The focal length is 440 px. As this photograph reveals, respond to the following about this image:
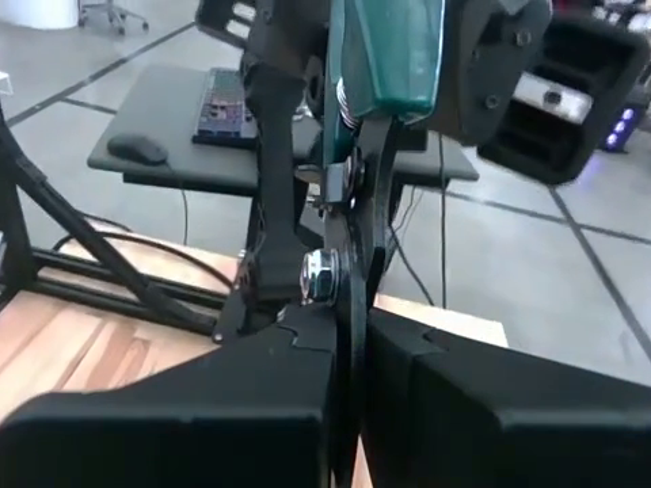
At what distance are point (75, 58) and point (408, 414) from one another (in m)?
4.39

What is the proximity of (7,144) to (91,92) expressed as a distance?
3165 millimetres

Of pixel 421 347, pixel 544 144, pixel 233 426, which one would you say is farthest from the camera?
pixel 544 144

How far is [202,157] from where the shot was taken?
2.950 feet

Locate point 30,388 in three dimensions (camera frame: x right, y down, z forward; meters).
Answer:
(-0.362, 0.177, 0.514)

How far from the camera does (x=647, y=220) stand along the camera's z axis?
133.09 inches

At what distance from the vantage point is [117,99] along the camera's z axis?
317.8cm

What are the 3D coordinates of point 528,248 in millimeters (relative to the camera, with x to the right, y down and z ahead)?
(1219, 28, 2727)

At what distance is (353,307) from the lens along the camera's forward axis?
0.09 metres

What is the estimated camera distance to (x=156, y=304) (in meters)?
0.61

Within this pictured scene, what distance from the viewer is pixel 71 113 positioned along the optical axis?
9.441 ft

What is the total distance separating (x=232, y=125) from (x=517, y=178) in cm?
304.1

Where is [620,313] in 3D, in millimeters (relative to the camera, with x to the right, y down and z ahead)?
(1559, 370, 2413)

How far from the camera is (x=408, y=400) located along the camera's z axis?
6.8cm

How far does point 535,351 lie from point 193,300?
6.079ft

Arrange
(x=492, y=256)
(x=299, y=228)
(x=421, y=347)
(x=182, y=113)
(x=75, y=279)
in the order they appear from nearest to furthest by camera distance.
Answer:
(x=421, y=347)
(x=299, y=228)
(x=75, y=279)
(x=182, y=113)
(x=492, y=256)

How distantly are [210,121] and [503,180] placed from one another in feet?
9.60

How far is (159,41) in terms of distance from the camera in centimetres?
419.7

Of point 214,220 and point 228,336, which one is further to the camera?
point 214,220

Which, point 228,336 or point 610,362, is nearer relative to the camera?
point 228,336

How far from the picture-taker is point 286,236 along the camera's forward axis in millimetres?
561

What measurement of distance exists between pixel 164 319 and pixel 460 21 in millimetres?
578

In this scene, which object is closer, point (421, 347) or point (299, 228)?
point (421, 347)
